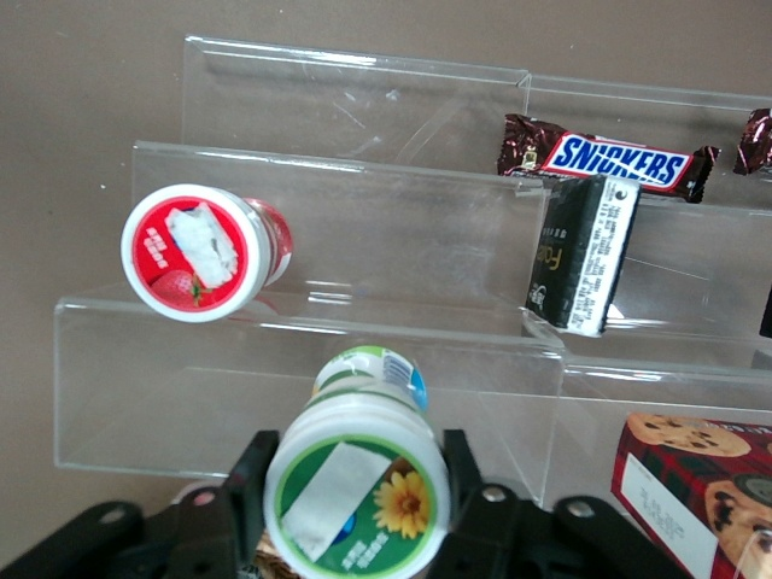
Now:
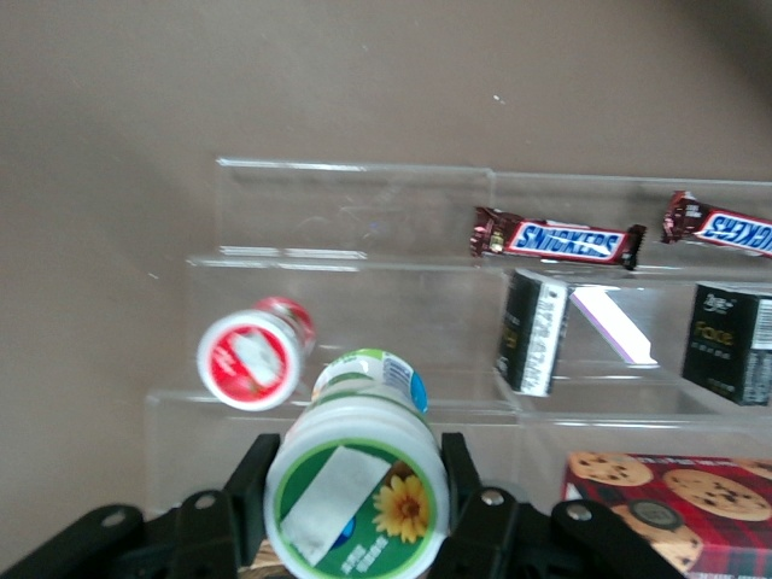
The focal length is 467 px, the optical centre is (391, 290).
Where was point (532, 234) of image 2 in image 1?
[576, 149]
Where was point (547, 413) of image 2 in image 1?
[599, 359]
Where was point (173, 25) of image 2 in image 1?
out of view
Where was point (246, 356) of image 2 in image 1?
[188, 242]
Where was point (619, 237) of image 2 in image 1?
[684, 159]
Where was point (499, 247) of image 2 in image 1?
[534, 166]
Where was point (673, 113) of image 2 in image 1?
[756, 18]
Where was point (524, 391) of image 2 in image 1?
[571, 328]
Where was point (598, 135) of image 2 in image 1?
[660, 41]
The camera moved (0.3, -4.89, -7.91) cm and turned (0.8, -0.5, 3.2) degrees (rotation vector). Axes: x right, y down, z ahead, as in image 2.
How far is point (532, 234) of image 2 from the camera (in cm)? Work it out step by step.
In image 1: (576, 149)
Lens distortion: small
Without the rotation = (576, 149) rotated by (-0.8, 0.5, -3.2) degrees = (572, 145)
Disparity in y = 145 - 234 = -89 px
Pixels from centre = 145 - 290 = -145 px
Depth = (focal length * move down - pixels from centre * move ahead) / disparity = (467 * (-4.89) - (-145) * (-7.91)) / (-89) = (-2283.63 - 1146.95) / (-89) = -3430.58 / (-89) = 38.5 cm
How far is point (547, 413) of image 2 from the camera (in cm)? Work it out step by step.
In image 1: (599, 359)
Lens distortion: small
Without the rotation = (599, 359) rotated by (-0.8, 0.5, -3.2) degrees = (608, 354)
Disparity in x = 608 - 547 = 61 px
Pixels from centre = 608 - 391 = 217 px
Depth = (focal length * move right - pixels from centre * move ahead) / disparity = (467 * 0.3 - 217 * (-7.91)) / 61 = (140.1 - (-1716.47)) / 61 = 1856.57 / 61 = 30.4 cm
